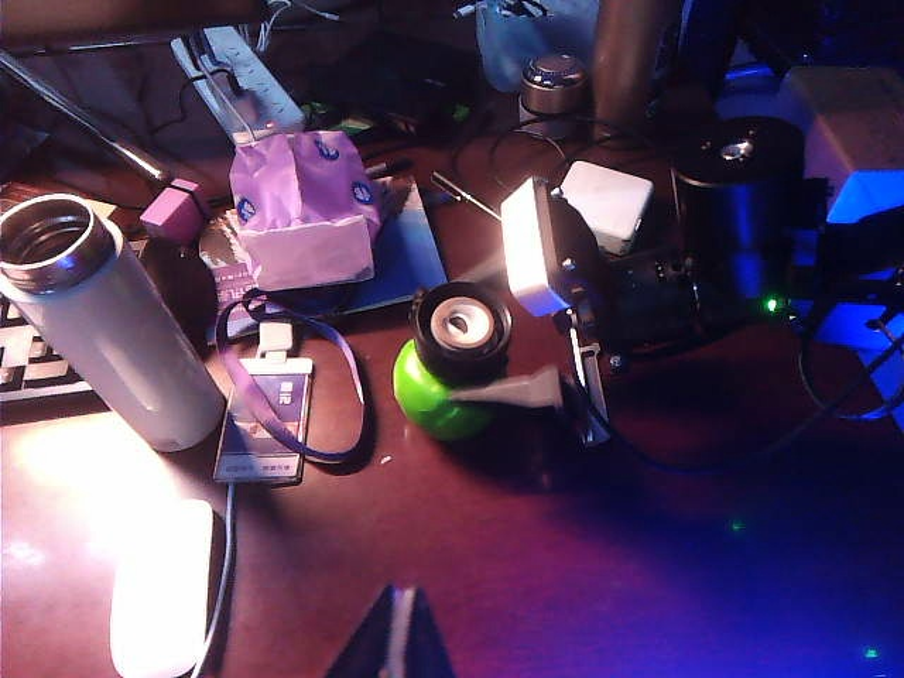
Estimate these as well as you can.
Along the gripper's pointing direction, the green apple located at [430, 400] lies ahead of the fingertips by 29.0 cm.
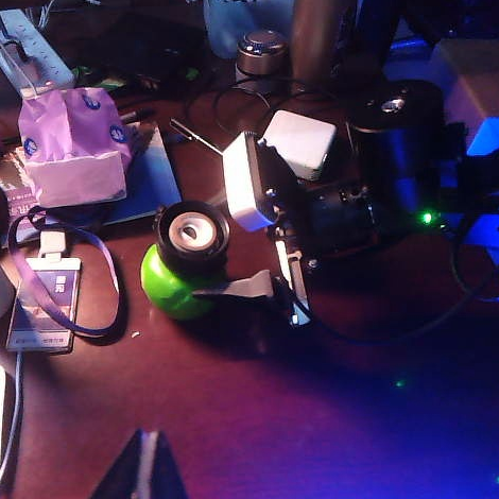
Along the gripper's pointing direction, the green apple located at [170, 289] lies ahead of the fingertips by 29.0 cm.
